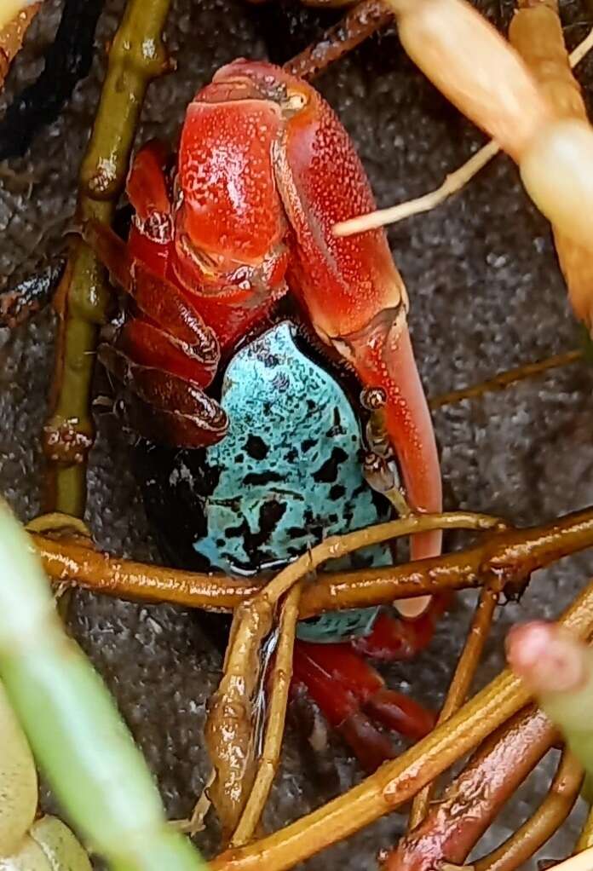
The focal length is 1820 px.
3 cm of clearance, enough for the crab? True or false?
true
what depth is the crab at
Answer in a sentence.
That's 11.5 cm.
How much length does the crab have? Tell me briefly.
About 4.4 cm.
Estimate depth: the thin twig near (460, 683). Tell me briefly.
Roughly 10.3 cm from the viewpoint.
